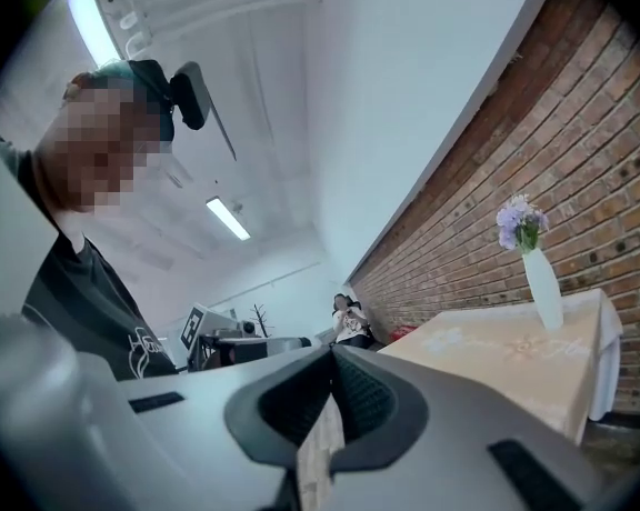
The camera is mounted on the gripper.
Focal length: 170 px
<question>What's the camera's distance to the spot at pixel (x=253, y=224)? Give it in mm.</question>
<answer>3487 mm</answer>
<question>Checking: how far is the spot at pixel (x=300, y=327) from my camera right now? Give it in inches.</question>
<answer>133.2 in</answer>
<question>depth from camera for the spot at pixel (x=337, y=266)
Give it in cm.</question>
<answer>342.8 cm</answer>
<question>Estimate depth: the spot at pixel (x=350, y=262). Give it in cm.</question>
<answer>242.6 cm</answer>
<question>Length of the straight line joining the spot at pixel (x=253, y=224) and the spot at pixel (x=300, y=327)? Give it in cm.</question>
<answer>239.7 cm</answer>
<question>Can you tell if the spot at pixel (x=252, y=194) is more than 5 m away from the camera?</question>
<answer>no</answer>
